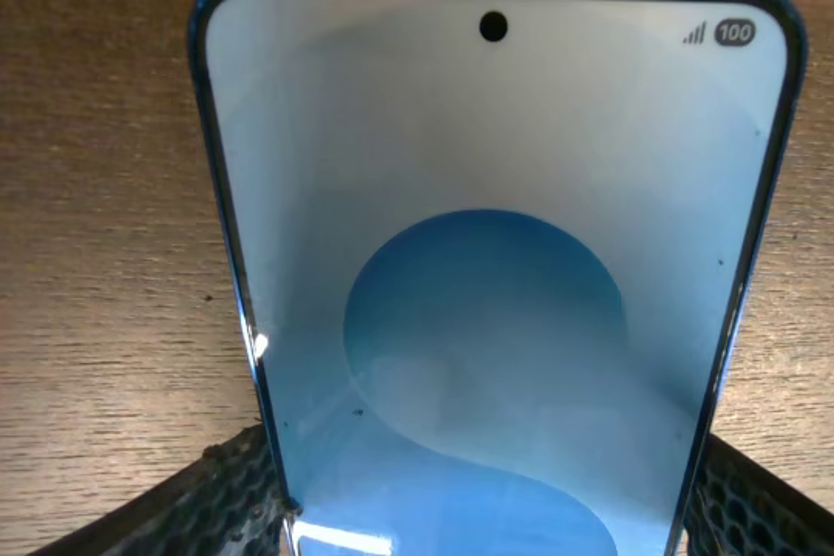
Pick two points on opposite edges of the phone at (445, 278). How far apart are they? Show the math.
Real size ≈ 7.4 cm
Opposite edges: (233, 278), (748, 278)
Size in pixels = 748 − 233 = 515 px
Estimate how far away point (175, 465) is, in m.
0.133
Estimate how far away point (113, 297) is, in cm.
11.5
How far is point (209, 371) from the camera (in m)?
0.124
